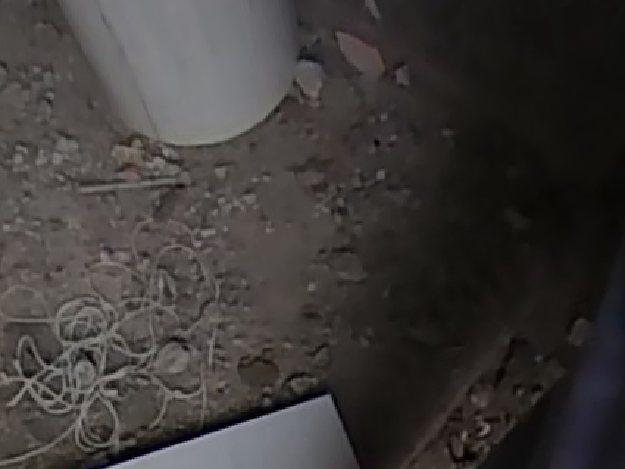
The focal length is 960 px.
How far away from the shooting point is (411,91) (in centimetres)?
63.8

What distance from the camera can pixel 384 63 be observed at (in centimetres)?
64.7

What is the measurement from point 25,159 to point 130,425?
8.22 inches

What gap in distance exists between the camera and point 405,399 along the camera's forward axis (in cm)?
54.5

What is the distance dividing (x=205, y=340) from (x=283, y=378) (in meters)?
0.052

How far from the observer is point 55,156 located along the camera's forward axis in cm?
64.1

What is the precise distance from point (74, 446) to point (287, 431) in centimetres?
12.2

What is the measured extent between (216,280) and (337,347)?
0.084 m

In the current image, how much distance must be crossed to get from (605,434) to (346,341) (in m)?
0.288

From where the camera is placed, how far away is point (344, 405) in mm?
534

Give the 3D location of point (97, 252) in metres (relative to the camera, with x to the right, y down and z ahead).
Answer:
(-0.135, 0.011, 0.600)

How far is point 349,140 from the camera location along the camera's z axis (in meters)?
0.633

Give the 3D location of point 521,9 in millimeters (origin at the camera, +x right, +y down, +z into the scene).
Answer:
(117, -126, 557)

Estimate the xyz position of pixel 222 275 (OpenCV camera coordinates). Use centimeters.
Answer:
(-5.5, 2.5, 58.3)

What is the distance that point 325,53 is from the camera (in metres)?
0.663

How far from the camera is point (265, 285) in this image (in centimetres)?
58.6

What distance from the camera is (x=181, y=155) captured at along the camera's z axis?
2.101 feet

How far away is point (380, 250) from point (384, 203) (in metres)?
0.032
